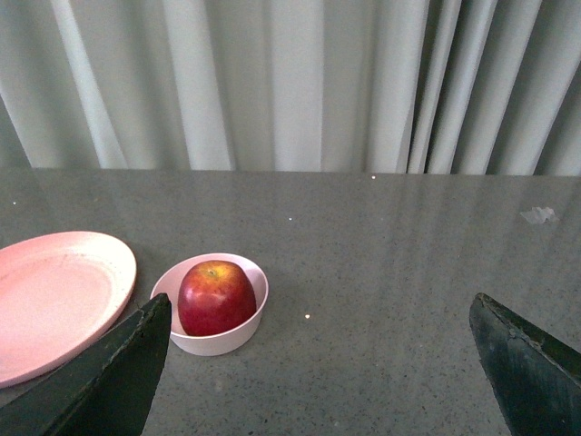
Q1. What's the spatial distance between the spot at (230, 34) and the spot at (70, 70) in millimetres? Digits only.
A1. 304

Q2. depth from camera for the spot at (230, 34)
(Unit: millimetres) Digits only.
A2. 618

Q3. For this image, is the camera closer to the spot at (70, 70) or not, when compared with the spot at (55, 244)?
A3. No

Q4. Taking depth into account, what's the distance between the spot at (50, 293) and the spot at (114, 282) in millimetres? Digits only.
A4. 76

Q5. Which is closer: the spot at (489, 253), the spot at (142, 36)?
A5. spot at (489, 253)

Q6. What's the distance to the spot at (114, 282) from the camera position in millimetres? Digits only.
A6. 451

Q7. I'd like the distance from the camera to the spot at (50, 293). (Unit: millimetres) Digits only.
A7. 438

